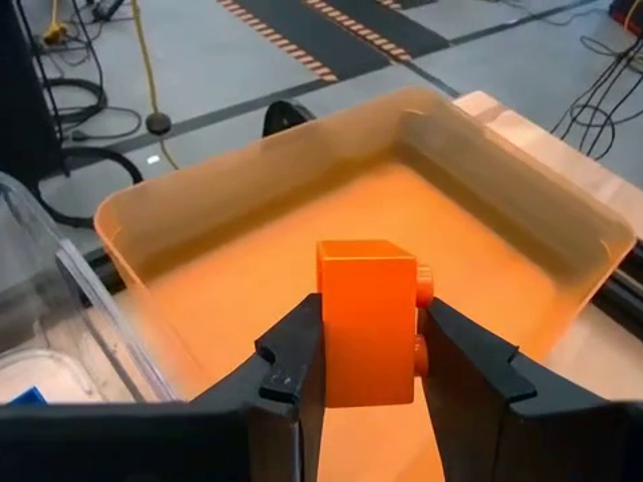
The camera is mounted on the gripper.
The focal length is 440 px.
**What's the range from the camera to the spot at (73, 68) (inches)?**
Around 66.8 inches.

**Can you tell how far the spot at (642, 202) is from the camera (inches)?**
Around 14.6 inches.

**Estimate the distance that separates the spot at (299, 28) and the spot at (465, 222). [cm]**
Around 210.8 centimeters, point to point.

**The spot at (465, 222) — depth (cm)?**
About 32.1 centimeters from the camera.

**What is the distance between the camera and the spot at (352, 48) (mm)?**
Depth: 2081 millimeters.

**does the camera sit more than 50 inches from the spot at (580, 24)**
yes

